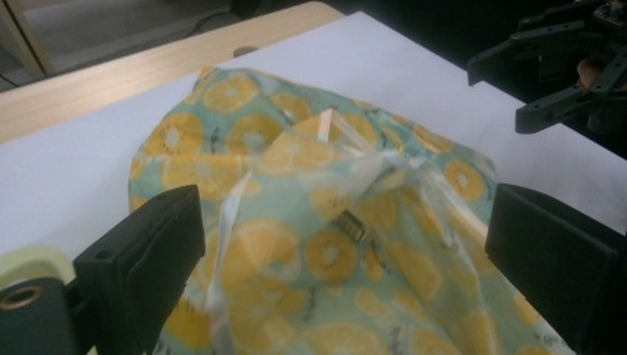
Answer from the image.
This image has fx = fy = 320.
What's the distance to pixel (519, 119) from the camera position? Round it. about 0.24 m
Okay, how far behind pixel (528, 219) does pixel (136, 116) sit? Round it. about 0.26 m
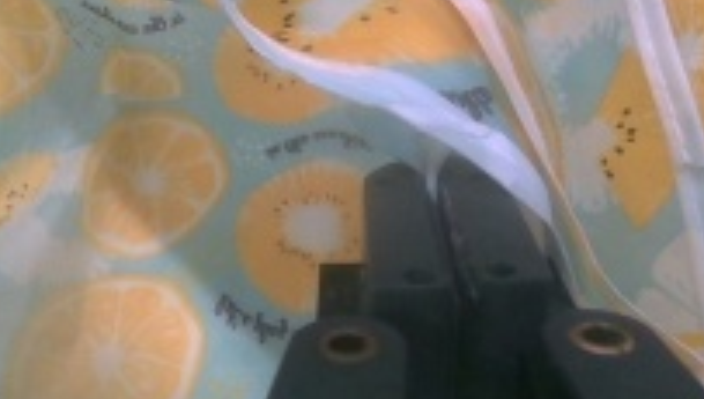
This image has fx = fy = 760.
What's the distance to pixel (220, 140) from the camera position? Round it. about 0.23 m
